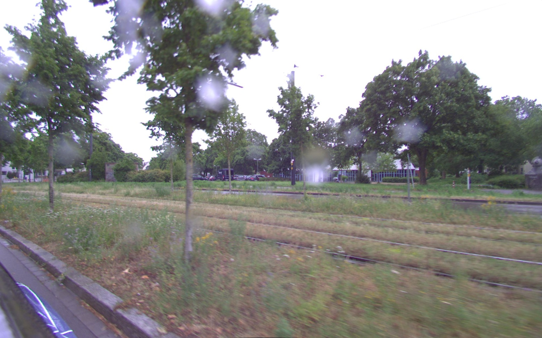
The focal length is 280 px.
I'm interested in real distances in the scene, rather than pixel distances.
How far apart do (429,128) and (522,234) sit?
2339 centimetres

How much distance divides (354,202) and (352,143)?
2513 cm

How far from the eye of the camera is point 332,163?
137 feet

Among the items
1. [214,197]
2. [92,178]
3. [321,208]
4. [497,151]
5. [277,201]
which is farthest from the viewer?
[92,178]

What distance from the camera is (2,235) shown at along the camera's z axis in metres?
6.80

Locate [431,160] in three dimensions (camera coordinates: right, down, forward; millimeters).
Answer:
(18891, -791, 32266)

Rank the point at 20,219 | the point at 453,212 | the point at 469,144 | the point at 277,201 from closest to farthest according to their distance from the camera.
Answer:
the point at 20,219
the point at 453,212
the point at 277,201
the point at 469,144

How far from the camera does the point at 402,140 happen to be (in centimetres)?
2395

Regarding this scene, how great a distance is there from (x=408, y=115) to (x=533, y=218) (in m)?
21.3

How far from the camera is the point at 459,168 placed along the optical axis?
45.4 meters

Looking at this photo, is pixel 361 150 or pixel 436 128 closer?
pixel 436 128

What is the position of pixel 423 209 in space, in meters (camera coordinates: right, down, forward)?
(5.58, 1.42, 10.01)

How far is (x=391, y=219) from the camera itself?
8.92m

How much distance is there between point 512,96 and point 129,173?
3038 inches

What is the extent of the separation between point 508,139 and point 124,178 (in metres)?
57.6

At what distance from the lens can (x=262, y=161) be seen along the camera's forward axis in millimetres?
64690

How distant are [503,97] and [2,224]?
8029 centimetres

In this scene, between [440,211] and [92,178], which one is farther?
[92,178]

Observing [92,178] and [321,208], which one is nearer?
[321,208]

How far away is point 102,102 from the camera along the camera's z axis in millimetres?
9663

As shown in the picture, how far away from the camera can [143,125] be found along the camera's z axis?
65.9ft

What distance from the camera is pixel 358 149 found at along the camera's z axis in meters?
34.0

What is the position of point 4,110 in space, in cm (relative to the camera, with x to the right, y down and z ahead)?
(-1195, -256, 1282)
